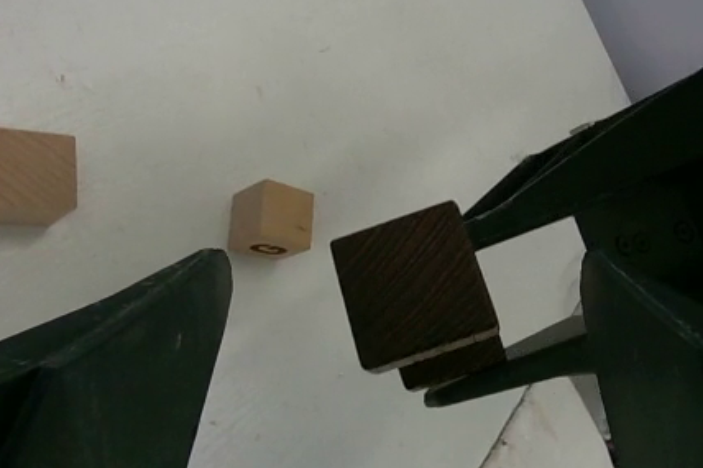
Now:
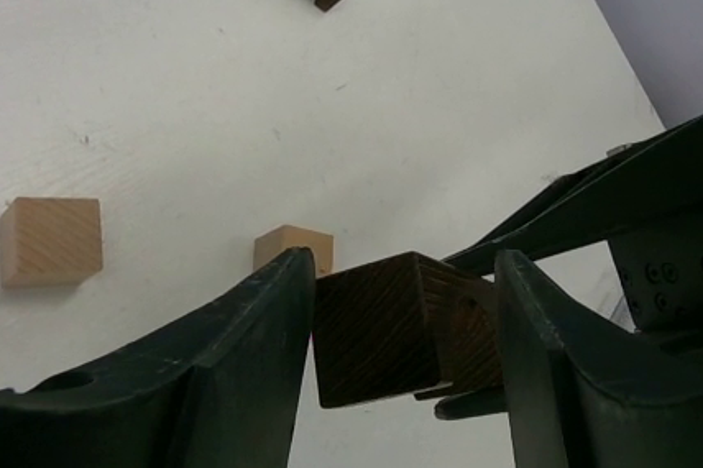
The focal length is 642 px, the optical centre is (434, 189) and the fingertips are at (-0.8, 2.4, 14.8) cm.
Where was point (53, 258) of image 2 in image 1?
[25, 193]
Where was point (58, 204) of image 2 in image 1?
[33, 137]
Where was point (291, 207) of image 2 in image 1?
[271, 164]
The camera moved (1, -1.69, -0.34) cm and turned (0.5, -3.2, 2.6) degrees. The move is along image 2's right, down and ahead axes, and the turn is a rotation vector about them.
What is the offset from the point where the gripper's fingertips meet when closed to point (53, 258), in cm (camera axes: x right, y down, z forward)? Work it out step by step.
Match in image 1: (25, 193)
Lens distortion: small
With the camera's turn undone = (25, 193) rotated by (-0.5, 3.2, -2.6) degrees = (74, 216)
Disparity in y = 216 − 258 = -42 px
Pixels from centre = 216 − 189 = 27 px
Depth = (focal length × move down − pixels from centre × move ahead) ÷ disparity = (642 × (-1.69) − 27 × (-0.34)) ÷ (-42) = (-1084.98 − (-9.18)) ÷ (-42) = -1075.8 ÷ (-42) = 25.6 cm
Right of the camera ≈ -15.4 cm
Down from the camera ≈ 2.8 cm
Offset = (right, down, depth) − fingertips = (-15.4, 2.8, 25.6) − (-0.8, 2.4, 14.8) = (-14.6, 0.4, 10.8) cm
If I closed now, would that point be between the fingertips? no
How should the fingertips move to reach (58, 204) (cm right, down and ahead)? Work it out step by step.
Match in image 1: (33, 137)
Lens distortion: small
With the camera's turn undone = (33, 137) rotated by (-0.5, 3.2, -2.6) degrees = (80, 161)
Disparity in y = 161 − 204 = -43 px
Pixels from centre = 161 − 189 = -28 px
Depth = (focal length × move down − pixels from centre × move ahead) ÷ disparity = (642 × (-1.69) − (-28) × (-0.34)) ÷ (-43) = (-1084.98 − 9.52) ÷ (-43) = -1094.5 ÷ (-43) = 25.5 cm
Right of the camera ≈ -15.1 cm
Down from the camera ≈ 0.6 cm
Offset = (right, down, depth) − fingertips = (-15.1, 0.6, 25.5) − (-0.8, 2.4, 14.8) = (-14.3, -1.8, 10.7) cm
If I closed now, would that point be between the fingertips? no
